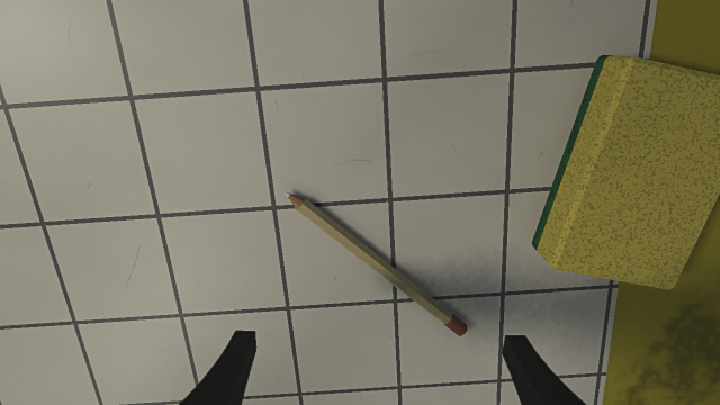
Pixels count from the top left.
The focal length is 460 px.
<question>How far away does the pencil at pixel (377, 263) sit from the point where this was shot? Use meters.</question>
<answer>Maybe 0.226 m.</answer>
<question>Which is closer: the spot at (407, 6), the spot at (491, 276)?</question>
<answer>The spot at (407, 6) is closer to the camera.</answer>
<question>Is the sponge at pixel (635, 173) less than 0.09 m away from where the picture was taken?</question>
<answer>no</answer>
